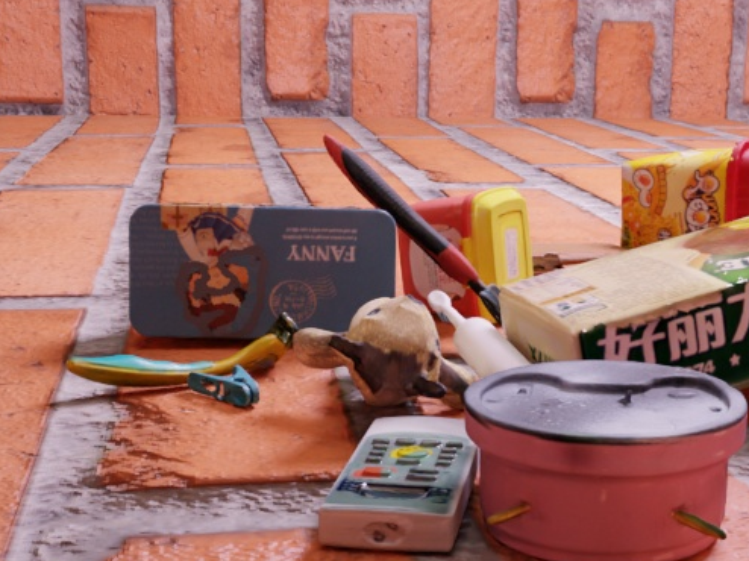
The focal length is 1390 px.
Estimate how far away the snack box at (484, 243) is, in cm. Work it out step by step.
Opposite edges: (398, 252), (531, 252)
True size ≈ 9.3 cm
Apparent size = 531 - 398 = 133 px
Distance = focal length × true size / apparent size = 1390 × 9.3 / 133 = 97.2 cm
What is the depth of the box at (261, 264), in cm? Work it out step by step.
Opposite edges: (130, 270), (395, 275)
True size ≈ 17.1 cm
Apparent size = √((395 - 130)² + (275 - 270)²) = 265 px
Distance = focal length × true size / apparent size = 1390 × 17.1 / 265 = 89.7 cm
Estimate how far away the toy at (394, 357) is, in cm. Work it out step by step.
Opposite edges: (292, 339), (475, 378)
True size ≈ 10.2 cm
Apparent size = √((475 - 292)² + (378 - 339)²) = 187 px
Distance = focal length × true size / apparent size = 1390 × 10.2 / 187 = 75.8 cm
